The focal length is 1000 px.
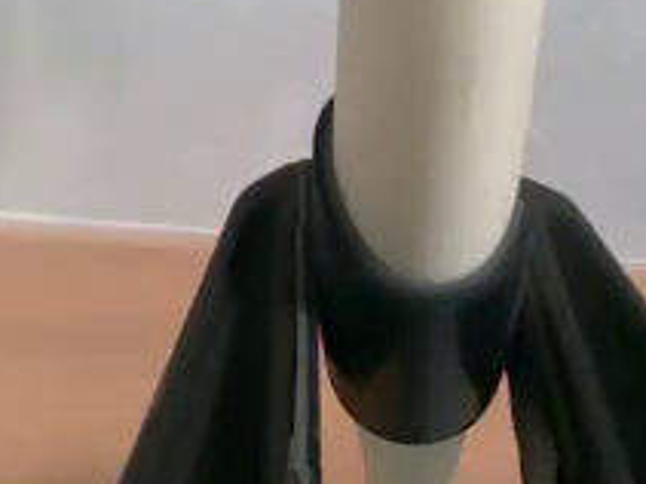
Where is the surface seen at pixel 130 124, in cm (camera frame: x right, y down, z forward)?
(-15.4, -9.5, 80.2)

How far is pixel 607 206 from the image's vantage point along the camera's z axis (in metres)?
0.977

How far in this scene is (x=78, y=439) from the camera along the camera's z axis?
2.128 feet

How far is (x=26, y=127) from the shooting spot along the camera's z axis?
0.784m

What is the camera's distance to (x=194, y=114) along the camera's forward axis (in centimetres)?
81.1

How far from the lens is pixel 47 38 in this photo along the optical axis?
0.738 m

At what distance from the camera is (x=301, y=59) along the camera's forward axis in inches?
31.34

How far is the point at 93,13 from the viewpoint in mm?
734

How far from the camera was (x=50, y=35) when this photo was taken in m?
0.737

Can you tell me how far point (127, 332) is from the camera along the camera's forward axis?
741mm
